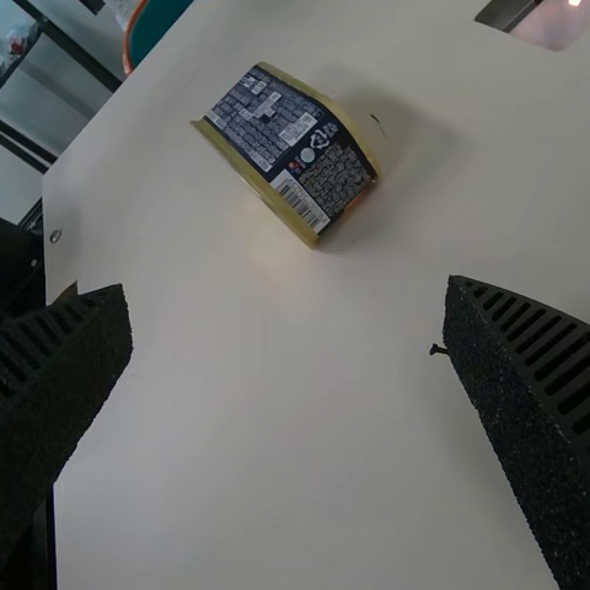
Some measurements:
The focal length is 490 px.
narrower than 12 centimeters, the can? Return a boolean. True
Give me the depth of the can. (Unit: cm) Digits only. 20.5
